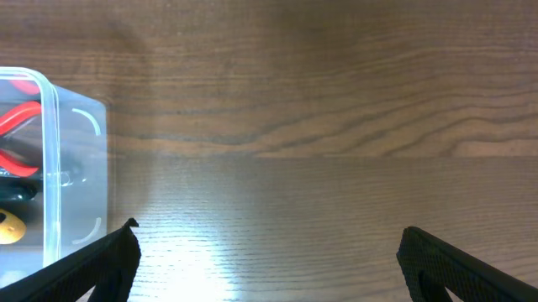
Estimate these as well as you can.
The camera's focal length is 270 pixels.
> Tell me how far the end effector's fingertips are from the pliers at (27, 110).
Approximately 305 mm.
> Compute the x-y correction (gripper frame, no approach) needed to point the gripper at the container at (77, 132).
204 mm left and 33 mm down.
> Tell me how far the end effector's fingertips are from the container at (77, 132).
Approximately 287 mm.
